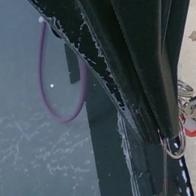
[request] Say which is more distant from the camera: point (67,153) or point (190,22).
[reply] Point (67,153)
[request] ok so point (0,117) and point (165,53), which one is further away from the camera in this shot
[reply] Point (0,117)
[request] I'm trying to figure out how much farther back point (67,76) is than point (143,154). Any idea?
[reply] 10.7 cm
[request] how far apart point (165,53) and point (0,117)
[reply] 46.3 cm
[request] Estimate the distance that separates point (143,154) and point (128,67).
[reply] 27.4 cm
